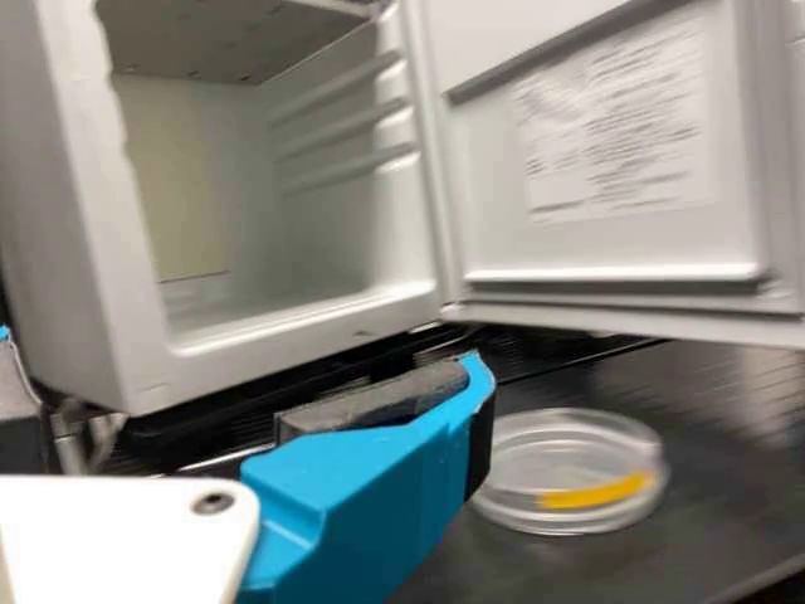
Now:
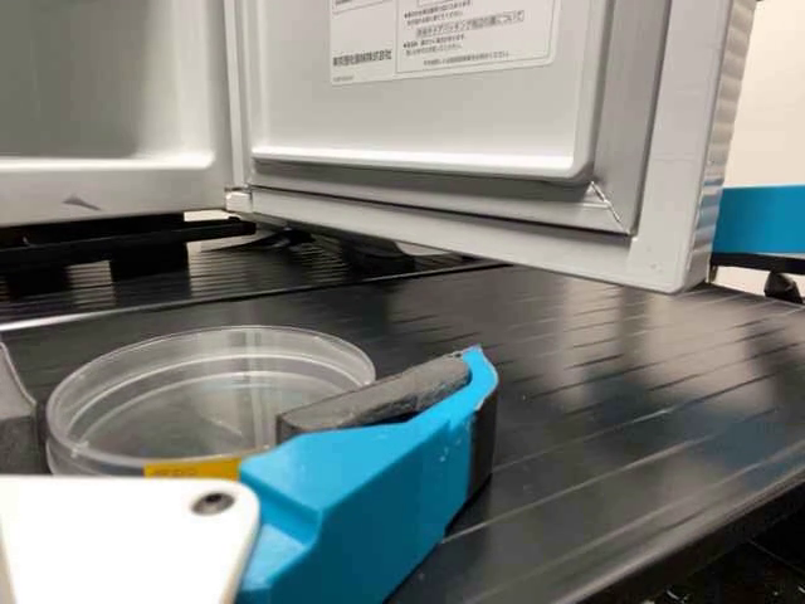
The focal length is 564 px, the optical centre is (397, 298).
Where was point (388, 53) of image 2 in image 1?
[576, 203]
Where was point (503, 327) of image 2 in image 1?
[706, 392]
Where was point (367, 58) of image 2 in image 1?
[559, 207]
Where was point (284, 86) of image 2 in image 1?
[489, 228]
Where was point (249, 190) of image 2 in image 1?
[461, 304]
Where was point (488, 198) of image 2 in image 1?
[680, 297]
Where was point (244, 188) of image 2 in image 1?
[455, 302]
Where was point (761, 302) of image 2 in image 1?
out of view
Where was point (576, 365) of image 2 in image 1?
[778, 415]
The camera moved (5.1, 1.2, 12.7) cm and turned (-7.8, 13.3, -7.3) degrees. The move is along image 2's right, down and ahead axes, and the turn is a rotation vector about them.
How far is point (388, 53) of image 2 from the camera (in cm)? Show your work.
Same point in image 1: (576, 203)
Lens distortion: small
Corrected for the turn = (576, 203) rotated by (7.8, -13.3, 7.3) degrees = (458, 143)
Parallax in y = 143 - 53 = 90 px
Pixels from centre = 143 - 298 = -155 px
Depth = (focal length · move down - pixels from centre · move ahead) / parallax = (564 · 1.2 - (-155) · 12.7) / 90 = (676.8 - (-1968.5)) / 90 = 2645.3 / 90 = 29.4 cm
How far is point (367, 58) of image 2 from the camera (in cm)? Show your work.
Same point in image 1: (559, 207)
Lens distortion: small
Corrected for the turn = (559, 207) rotated by (7.8, -13.3, 7.3) degrees = (441, 144)
Parallax in y = 144 - 58 = 86 px
Pixels from centre = 144 - 298 = -154 px
Depth = (focal length · move down - pixels from centre · move ahead) / parallax = (564 · 1.2 - (-154) · 12.7) / 86 = (676.8 - (-1955.8)) / 86 = 2632.6 / 86 = 30.6 cm
